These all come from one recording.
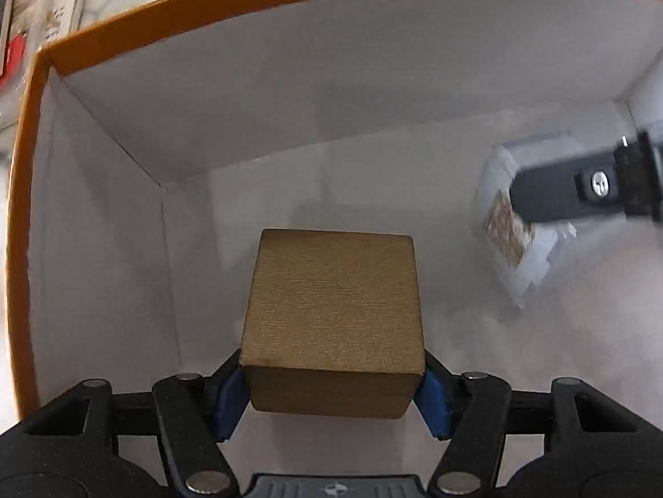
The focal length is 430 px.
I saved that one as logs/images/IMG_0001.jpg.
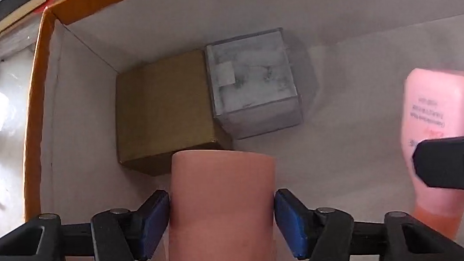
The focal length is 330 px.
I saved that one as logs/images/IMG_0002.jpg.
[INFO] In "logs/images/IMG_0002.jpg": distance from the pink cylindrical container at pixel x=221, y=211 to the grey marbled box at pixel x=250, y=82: 71 millimetres.
